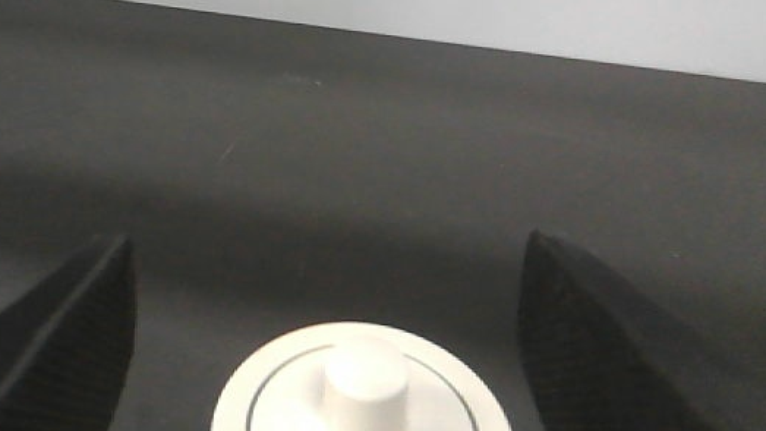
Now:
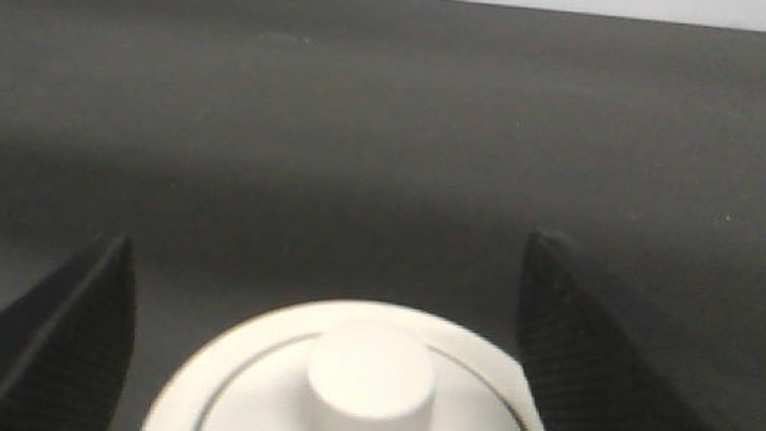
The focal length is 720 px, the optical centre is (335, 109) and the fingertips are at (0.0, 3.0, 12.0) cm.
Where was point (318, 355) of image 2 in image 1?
[332, 359]
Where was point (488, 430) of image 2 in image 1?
[447, 417]
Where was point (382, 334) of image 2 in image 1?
[376, 346]
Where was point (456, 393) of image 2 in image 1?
[426, 389]
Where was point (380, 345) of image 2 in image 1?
[374, 353]
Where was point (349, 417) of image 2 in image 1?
[352, 399]
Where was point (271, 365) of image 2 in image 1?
[297, 368]
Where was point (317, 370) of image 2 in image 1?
[330, 368]
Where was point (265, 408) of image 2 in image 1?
[294, 396]
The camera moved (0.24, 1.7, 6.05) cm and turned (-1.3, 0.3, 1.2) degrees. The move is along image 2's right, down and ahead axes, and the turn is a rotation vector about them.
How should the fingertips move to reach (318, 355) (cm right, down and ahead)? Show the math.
Same point in image 1: (332, 359)
Lens distortion: small
With the camera's turn undone = (332, 359) rotated by (1.3, -0.3, -1.2) degrees = (333, 341)
Parallax in x = 333 - 318 = 15 px
Pixels from centre = 333 - 335 = -2 px
Depth = (focal length × move right - pixels from centre × move ahead) / parallax = (720 × 0.24 - (-2) × 6.05) / 15 = (172.8 - (-12.1)) / 15 = 184.9 / 15 = 12.3 cm
Right of the camera = (x - centre x) × depth / focal length = (318 - 335) × 12.3 / 720 = -0.3 cm
Down from the camera = (y - centre y) × depth / focal length = (355 - 109) × 12.3 / 720 = 4.2 cm
From the fingertips = (right, down, depth) - fingertips = (-0.3, 4.2, 12.3) - (0.0, 3.0, 12.0) = (-0.3, 1.2, 0.3) cm
Would closing now pinch that exact spot? maybe
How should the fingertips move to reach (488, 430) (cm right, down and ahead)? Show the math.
Same point in image 1: (447, 417)
Lens distortion: small
With the camera's turn undone = (447, 417) rotated by (1.3, -0.3, -1.2) degrees = (448, 395)
Parallax in x = 448 - 488 = -40 px
Pixels from centre = 448 - 335 = 113 px
Depth = (focal length × move right - pixels from centre × move ahead) / parallax = (720 × 0.24 - 113 × 6.05) / (-40) = (172.8 - 683.65) / (-40) = -510.85 / (-40) = 12.8 cm
Right of the camera = (x - centre x) × depth / focal length = (488 - 335) × 12.8 / 720 = 2.7 cm
Down from the camera = (y - centre y) × depth / focal length = (430 - 109) × 12.8 / 720 = 5.7 cm
From the fingertips = (right, down, depth) - fingertips = (2.7, 5.7, 12.8) - (0.0, 3.0, 12.0) = (2.7, 2.7, 0.8) cm
Would closing now pinch that exact spot? no
